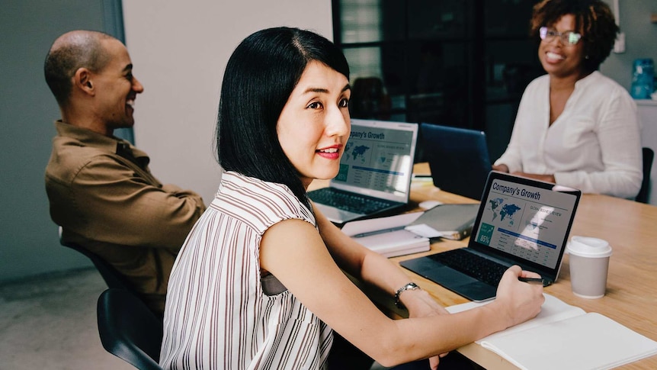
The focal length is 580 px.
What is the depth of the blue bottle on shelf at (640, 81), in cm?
441.4
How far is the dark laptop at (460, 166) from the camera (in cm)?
211.3
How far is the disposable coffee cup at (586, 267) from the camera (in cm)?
125.5
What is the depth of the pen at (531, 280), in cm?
127.1
